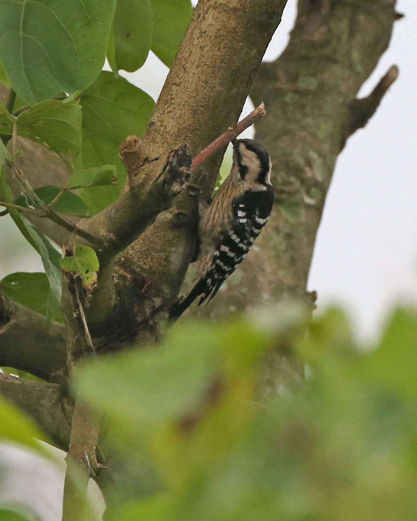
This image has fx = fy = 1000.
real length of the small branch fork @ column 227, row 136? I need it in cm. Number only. 6.5
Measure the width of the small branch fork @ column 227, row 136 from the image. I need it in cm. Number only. 0.8
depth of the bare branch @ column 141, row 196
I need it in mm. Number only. 629
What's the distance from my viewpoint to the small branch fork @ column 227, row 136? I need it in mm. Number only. 697
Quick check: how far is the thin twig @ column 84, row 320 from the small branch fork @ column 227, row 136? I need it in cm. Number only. 16.2
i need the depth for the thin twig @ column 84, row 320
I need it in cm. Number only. 66.9
